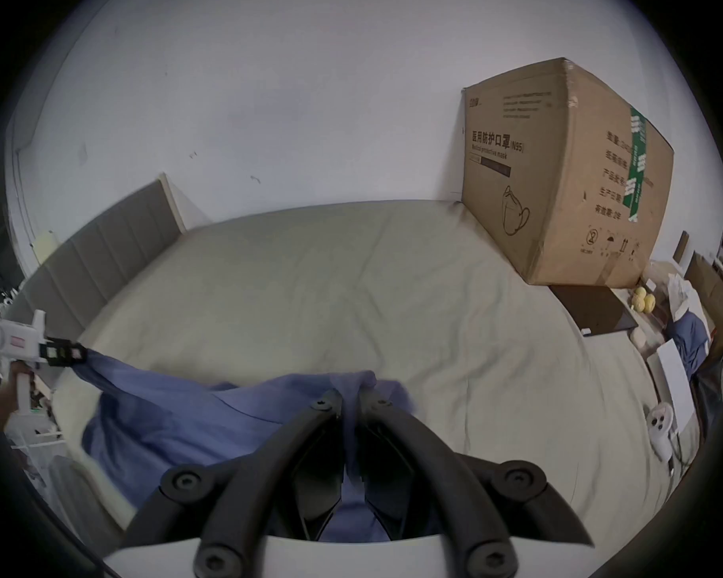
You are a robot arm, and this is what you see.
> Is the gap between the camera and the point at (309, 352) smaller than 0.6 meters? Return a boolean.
true
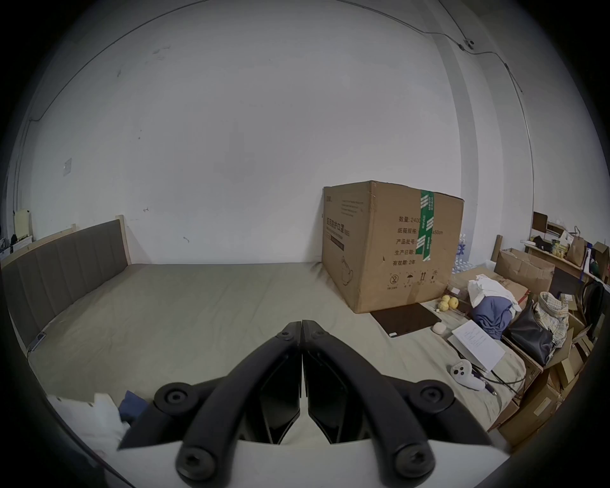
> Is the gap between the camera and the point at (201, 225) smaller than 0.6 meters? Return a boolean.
false
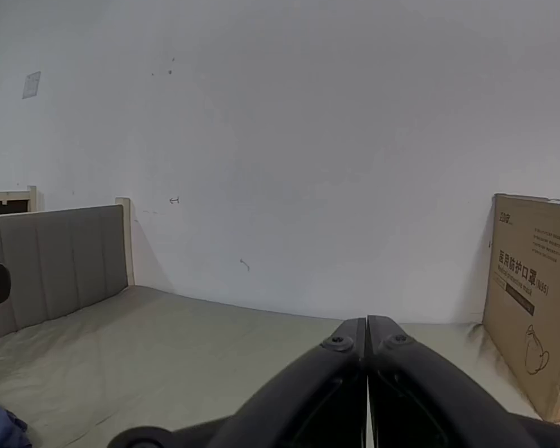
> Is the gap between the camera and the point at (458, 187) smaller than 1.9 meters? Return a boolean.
true
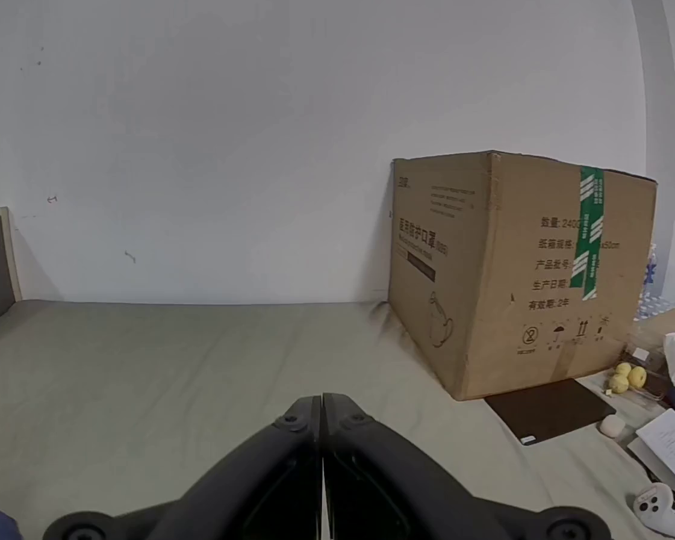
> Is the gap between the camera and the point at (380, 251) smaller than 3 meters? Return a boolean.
true
